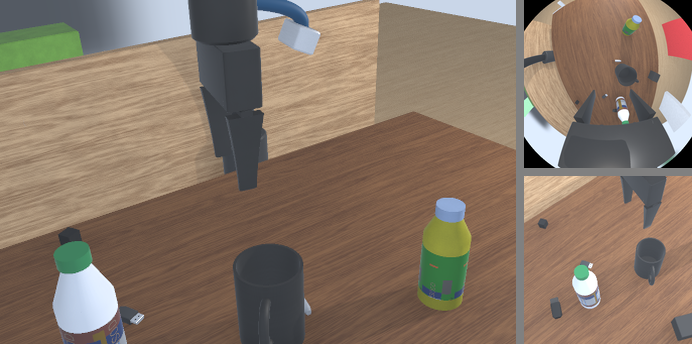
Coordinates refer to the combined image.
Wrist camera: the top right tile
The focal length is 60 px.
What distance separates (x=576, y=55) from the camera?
25.8 centimetres

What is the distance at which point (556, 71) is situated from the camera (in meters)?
0.380

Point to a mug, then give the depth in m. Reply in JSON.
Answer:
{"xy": [626, 75], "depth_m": 0.297}

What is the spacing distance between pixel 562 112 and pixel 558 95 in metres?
0.144

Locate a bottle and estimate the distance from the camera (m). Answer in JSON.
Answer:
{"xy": [622, 110], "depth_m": 0.260}

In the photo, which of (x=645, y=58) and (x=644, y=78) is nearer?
(x=645, y=58)

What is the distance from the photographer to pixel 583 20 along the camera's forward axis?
0.175 meters

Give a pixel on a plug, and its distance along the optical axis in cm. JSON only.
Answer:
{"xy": [617, 60], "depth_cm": 26.3}

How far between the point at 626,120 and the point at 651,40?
42.1cm

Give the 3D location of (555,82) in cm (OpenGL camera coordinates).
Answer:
(-42.0, 1.1, -36.9)

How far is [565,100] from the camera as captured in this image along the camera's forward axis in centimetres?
45.2

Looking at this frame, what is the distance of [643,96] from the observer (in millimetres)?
358

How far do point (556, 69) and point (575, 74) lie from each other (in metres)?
0.289

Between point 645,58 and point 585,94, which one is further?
point 585,94

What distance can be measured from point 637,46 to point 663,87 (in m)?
1.892

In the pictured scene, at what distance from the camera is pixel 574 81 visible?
0.317 meters

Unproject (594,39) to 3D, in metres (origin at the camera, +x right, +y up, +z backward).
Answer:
(-0.062, 0.205, -0.230)

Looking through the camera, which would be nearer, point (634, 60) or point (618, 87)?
point (634, 60)

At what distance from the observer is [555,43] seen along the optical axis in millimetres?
213

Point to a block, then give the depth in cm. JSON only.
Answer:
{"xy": [654, 76], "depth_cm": 25.1}

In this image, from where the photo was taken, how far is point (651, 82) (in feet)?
1.041
